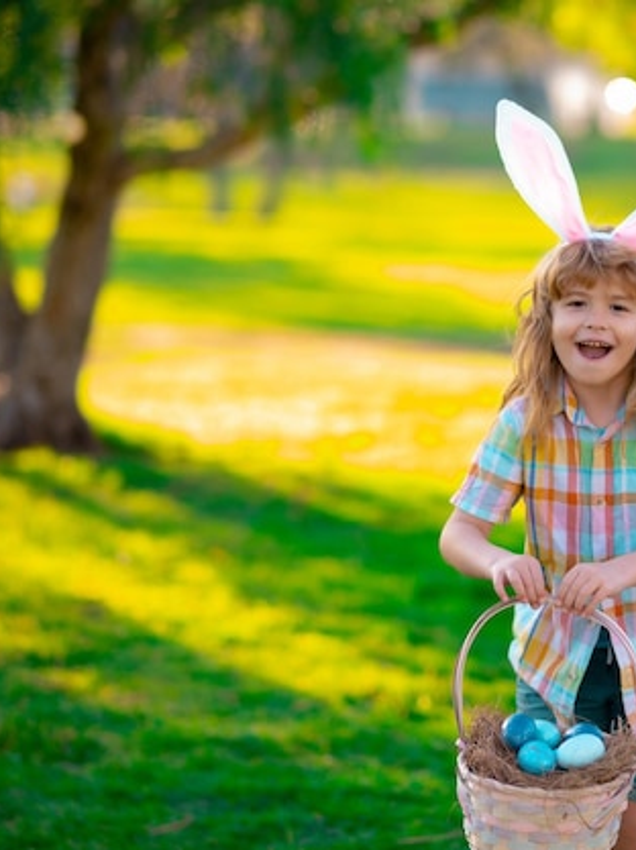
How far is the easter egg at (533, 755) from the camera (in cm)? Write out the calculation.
Opposite edges: (516, 757), (556, 757)
Actual size ~ 6.8 cm
Size in pixels = 556 - 516 = 40 px
Focal length ~ 1600 px
Distance from the camera = focal length * actual size / size in pixels = 1600 * 6.8 / 40 = 272.0 cm
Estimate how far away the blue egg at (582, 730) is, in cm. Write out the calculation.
Opposite edges: (562, 734), (604, 735)
Actual size ~ 7.3 cm
Size in pixels = sqrt((604 - 562)**2 + (735 - 734)**2) = 42 px
Distance from the camera = focal length * actual size / size in pixels = 1600 * 7.3 / 42 = 278.1 cm
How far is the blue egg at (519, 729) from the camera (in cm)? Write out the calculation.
Opposite edges: (502, 740), (534, 719)
Actual size ~ 6.6 cm
Size in pixels = sqrt((534 - 502)**2 + (740 - 719)**2) = 38 px
Distance from the camera = focal length * actual size / size in pixels = 1600 * 6.6 / 38 = 277.9 cm
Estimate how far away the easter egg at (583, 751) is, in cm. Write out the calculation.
Opposite edges: (555, 757), (605, 745)
Actual size ~ 8.6 cm
Size in pixels = sqrt((605 - 555)**2 + (757 - 745)**2) = 51 px
Distance from the camera = focal length * actual size / size in pixels = 1600 * 8.6 / 51 = 269.8 cm
